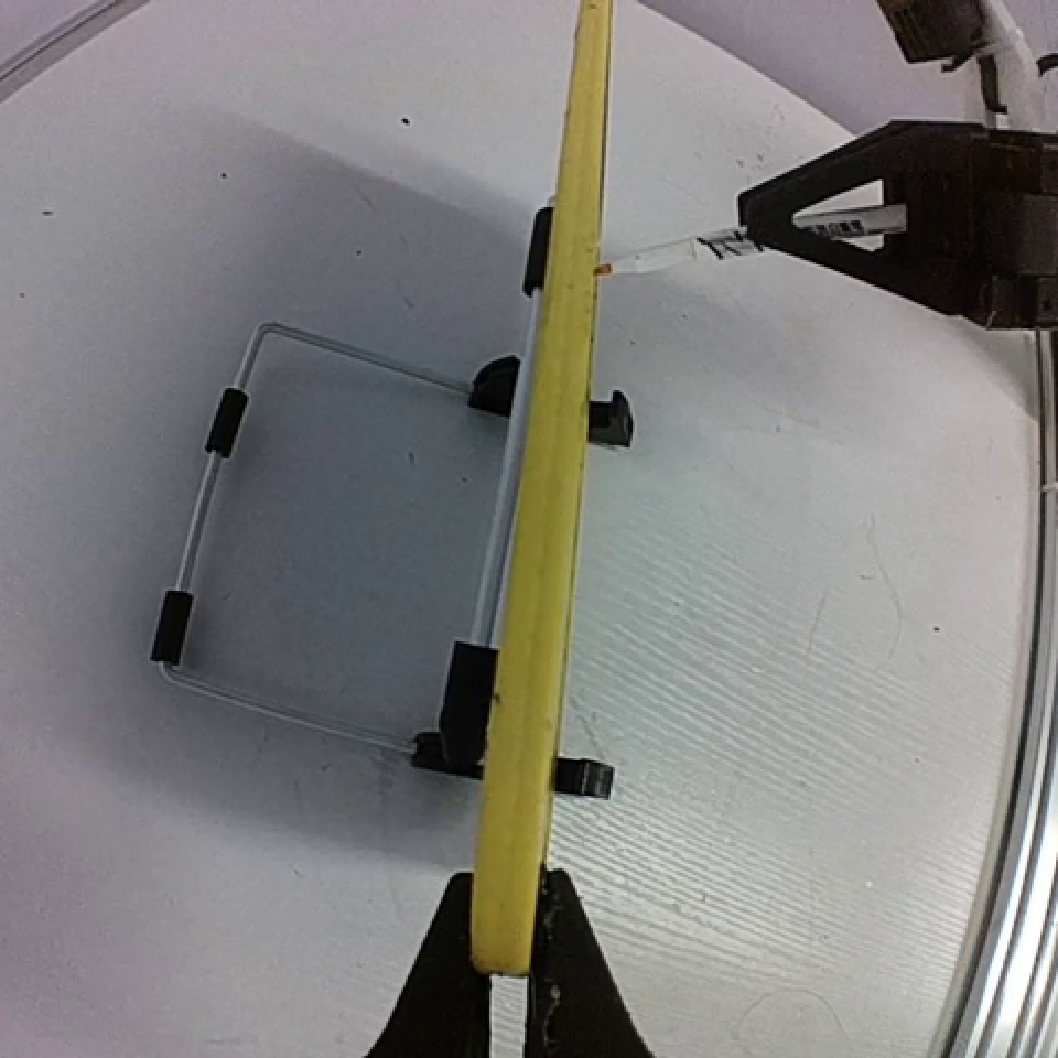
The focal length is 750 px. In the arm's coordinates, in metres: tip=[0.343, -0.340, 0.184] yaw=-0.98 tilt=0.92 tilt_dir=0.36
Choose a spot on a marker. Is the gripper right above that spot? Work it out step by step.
Marker: pixel (724, 243)
Spot straight below the gripper: (377, 863)
Offset right in the image ≈ 0.086 m
Offset up in the image ≈ 0.191 m
Image right, in the arm's axes = (cos(yaw), sin(yaw)) = (cos(-0.98), sin(-0.98)) = (0.557, -0.830)
Image up, in the arm's axes = (-sin(yaw), cos(yaw)) = (0.830, 0.557)
Move = offset right × image right + offset up × image up = 0.086 × (0.557, -0.830) + 0.191 × (0.830, 0.557) = (0.206, 0.035) m
New position = tip + move = (0.343, -0.340) + (0.206, 0.035) = (0.549, -0.305) m
Distance to move = √(0.206² + 0.035²) = 0.209 m
Lined up (within 0.02 m)? 0.209 ≥ 0.02, so no
